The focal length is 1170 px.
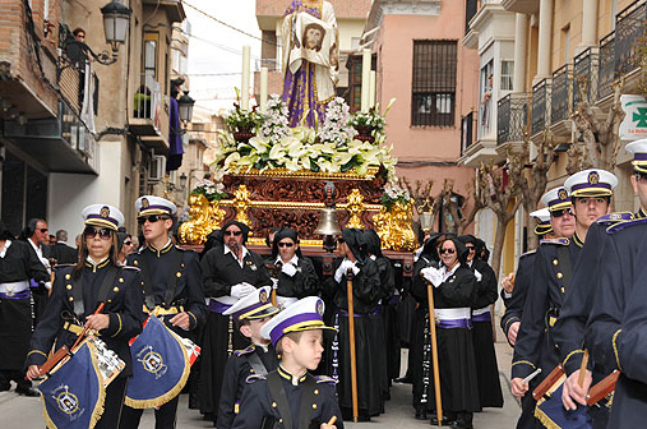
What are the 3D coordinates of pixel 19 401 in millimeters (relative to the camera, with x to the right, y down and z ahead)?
(-3410, 2099, 13136)

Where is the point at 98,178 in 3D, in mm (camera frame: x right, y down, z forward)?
(-5353, -867, 27888)

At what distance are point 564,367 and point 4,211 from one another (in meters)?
19.3

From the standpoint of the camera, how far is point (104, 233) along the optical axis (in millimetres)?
7163

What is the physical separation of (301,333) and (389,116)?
40547 millimetres

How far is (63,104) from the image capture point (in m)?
20.4

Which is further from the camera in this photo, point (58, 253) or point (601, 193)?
point (58, 253)

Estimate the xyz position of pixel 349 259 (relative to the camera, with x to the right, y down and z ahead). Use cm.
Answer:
(27, 49, 1254)

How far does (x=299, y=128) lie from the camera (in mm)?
15786

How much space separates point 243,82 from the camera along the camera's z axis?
1620 cm

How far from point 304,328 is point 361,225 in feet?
30.2

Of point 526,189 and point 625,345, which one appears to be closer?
point 625,345

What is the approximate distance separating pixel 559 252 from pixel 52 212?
22199 millimetres

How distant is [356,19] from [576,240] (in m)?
53.4

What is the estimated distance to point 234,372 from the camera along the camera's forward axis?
22.0 feet

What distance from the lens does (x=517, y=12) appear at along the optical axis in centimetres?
3101

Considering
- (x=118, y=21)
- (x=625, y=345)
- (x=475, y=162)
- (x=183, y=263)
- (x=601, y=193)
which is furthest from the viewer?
(x=475, y=162)

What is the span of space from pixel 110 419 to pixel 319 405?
1912 millimetres

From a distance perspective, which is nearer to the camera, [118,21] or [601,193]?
[601,193]

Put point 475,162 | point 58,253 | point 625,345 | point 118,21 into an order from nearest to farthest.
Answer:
point 625,345 → point 58,253 → point 118,21 → point 475,162

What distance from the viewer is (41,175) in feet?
88.4

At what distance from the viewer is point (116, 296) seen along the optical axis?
7024mm

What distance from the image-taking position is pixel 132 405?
743 centimetres
